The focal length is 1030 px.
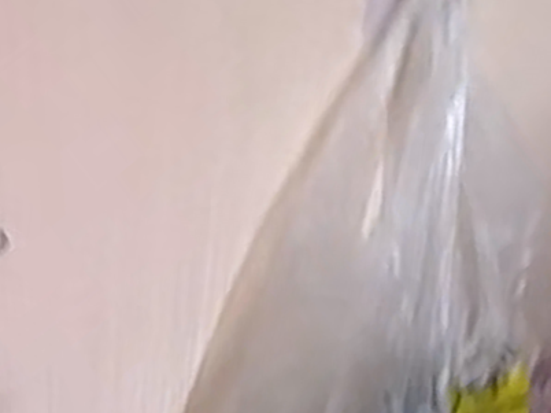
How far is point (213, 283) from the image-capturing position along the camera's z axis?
1.305 feet

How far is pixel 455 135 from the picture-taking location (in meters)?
0.38

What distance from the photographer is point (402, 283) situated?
0.38 m

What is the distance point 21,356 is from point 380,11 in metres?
0.18

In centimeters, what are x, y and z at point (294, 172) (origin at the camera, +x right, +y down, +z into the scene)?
(0.7, -1.3, 39.0)

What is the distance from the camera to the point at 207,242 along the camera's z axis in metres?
0.39

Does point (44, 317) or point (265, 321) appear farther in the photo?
point (265, 321)

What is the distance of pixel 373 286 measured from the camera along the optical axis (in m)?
0.39

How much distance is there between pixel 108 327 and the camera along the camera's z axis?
1.255 ft

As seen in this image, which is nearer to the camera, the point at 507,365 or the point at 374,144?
the point at 374,144

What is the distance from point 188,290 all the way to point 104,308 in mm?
34

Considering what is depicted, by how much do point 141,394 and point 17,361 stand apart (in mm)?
61

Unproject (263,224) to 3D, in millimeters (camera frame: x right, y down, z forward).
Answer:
(-5, 7, 397)

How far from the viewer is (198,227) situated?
383mm

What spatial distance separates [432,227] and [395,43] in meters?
0.07

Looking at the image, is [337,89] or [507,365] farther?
[507,365]

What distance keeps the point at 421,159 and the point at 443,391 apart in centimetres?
9.1

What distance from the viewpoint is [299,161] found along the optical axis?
0.39 metres

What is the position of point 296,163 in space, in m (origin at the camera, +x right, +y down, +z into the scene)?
(0.008, -0.016, 0.389)

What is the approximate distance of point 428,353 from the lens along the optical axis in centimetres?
39.1

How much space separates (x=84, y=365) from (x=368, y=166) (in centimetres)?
13.1
